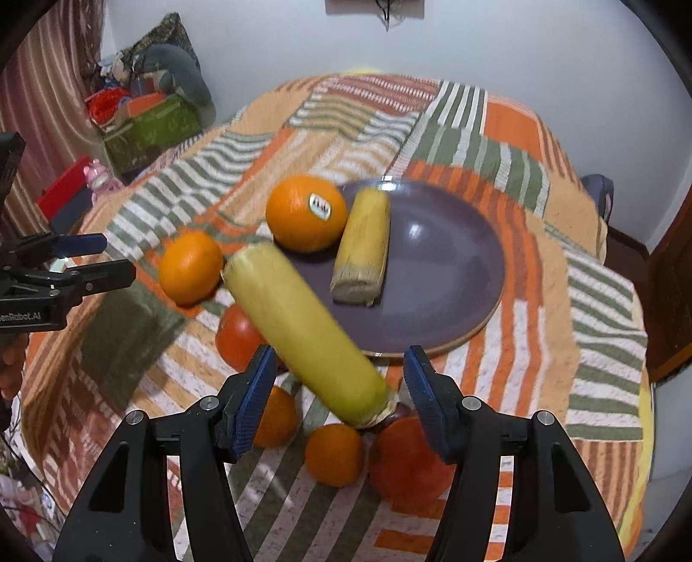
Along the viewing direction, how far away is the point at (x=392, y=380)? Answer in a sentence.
The picture puts the point at (x=392, y=380) at a depth of 6.3 in.
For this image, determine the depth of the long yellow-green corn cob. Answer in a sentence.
The distance from the camera to the long yellow-green corn cob is 4.9 in.
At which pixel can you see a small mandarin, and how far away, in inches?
(x=334, y=453), 4.3 in
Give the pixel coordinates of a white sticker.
(x=320, y=207)
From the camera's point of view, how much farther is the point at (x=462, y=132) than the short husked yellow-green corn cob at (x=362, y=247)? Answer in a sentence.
The difference in camera distance, the point at (x=462, y=132) minus the short husked yellow-green corn cob at (x=362, y=247), is 5.9 in.
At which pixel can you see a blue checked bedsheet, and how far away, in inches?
I can't see the blue checked bedsheet here.
